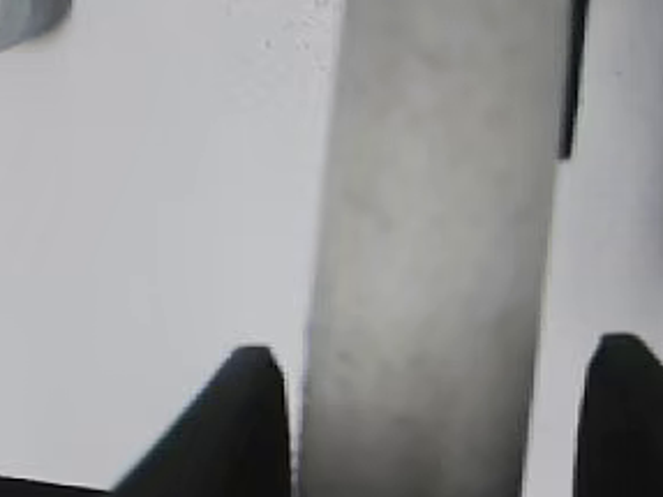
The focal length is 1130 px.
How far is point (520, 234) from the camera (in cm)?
8.7
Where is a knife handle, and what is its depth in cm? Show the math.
Location: (433, 241)
Edges: (321, 225), (544, 250)
Apparent size = sqrt((544 - 321)**2 + (250 - 225)**2) = 224 px
Physical size ~ 1.8 cm
Depth = focal length * physical size / apparent size = 1130 * 1.8 / 224 = 9.1 cm
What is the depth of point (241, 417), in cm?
9.9
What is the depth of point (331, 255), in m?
0.089
